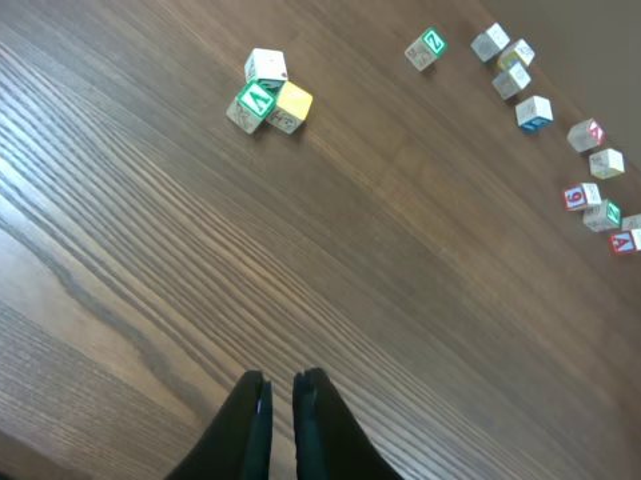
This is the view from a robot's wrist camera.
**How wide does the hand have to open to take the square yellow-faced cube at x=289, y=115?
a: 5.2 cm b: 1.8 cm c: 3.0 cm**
c

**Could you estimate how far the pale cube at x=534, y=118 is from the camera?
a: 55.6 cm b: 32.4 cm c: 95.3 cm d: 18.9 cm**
a

